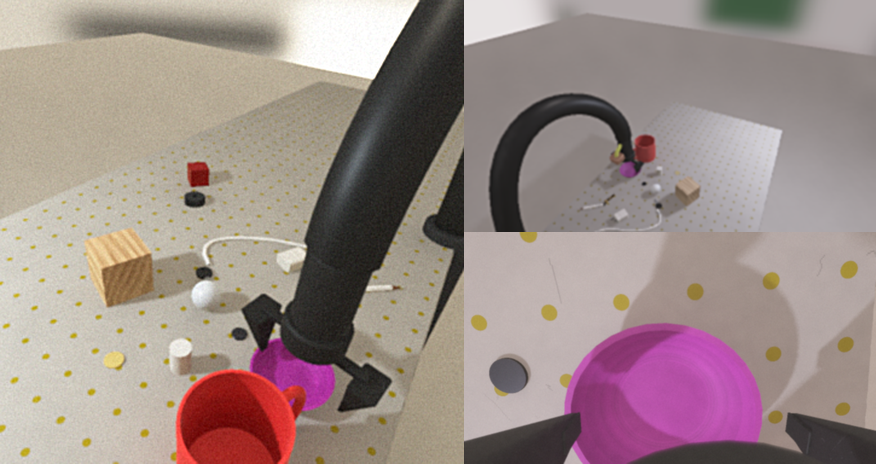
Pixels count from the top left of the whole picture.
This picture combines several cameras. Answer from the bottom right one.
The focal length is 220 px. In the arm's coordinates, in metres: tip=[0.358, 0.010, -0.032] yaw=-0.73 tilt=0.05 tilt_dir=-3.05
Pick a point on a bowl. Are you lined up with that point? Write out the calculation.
Bowl: pixel (660, 393)
Where the gripper would land: (683, 403)
Offset right in the image ≈ -0.012 m
Offset up in the image ≈ 0.006 m
Image right, in the arm's axes = (cos(yaw), sin(yaw)) = (cos(-0.73), sin(-0.73)) = (0.745, -0.667)
Image up, in the arm's axes = (-sin(yaw), cos(yaw)) = (0.667, 0.745)
Move = offset right × image right + offset up × image up = -0.012 × (0.745, -0.667) + 0.006 × (0.667, 0.745) = (-0.005, 0.012) m
Goal = tip + move = (0.358, 0.010) + (-0.005, 0.012) = (0.353, 0.022) m
Length of the move = √((-0.005)² + 0.012²) = 0.013 m
Lined up (within 0.02 m)? 0.013 < 0.02, so yes
